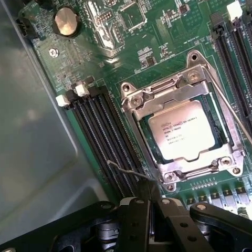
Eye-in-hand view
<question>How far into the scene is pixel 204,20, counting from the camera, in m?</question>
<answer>0.139 metres or so.</answer>
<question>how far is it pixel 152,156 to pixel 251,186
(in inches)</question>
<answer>3.2 inches</answer>
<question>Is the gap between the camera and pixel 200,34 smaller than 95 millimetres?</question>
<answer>no</answer>
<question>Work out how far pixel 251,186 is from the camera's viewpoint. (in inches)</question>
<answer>6.3 inches.</answer>
